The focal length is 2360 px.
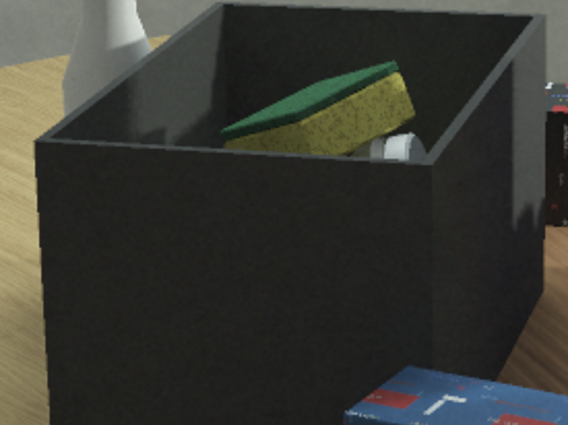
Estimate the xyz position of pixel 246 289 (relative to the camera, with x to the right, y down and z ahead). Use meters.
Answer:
(-0.018, 0.038, 1.152)

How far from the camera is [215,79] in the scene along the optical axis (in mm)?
1421

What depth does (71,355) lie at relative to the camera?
1192 millimetres

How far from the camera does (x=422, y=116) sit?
4.636ft

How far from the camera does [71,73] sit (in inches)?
54.10

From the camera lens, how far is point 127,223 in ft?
3.80

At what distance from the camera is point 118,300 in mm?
1174

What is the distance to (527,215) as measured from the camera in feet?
4.46

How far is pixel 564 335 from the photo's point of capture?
1.36 m

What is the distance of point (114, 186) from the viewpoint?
3.790ft
